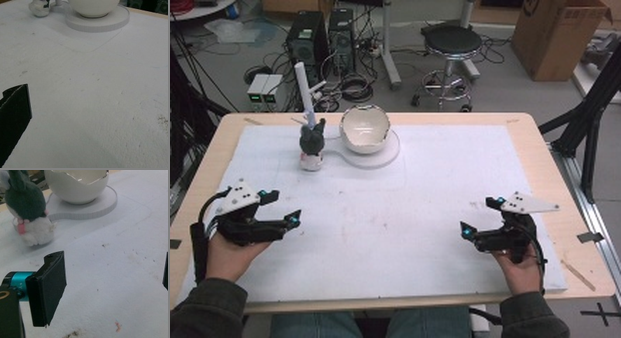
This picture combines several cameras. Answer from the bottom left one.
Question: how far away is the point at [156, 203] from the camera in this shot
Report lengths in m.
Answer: Its depth is about 0.351 metres.

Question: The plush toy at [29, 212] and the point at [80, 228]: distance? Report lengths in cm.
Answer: Somewhere around 10.1 centimetres.

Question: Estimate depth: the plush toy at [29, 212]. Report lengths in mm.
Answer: About 242 millimetres from the camera.

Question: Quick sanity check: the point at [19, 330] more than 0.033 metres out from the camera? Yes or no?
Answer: Yes

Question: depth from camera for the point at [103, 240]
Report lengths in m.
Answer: Roughly 0.277 metres from the viewpoint.

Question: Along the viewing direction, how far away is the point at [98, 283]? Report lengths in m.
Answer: Somewhere near 0.216 metres.

